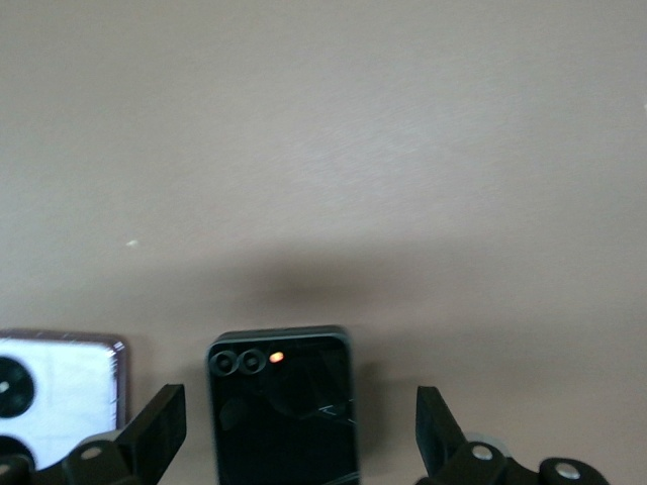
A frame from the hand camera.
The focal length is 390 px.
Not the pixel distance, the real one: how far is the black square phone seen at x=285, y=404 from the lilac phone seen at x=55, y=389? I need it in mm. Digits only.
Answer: 114
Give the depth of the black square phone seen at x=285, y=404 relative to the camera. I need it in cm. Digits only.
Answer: 19.0
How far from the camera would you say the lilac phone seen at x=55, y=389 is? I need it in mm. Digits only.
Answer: 192
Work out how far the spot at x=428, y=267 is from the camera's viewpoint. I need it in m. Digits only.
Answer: 0.199
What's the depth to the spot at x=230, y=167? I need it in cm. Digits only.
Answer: 19.7
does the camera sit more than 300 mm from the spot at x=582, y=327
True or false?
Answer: False
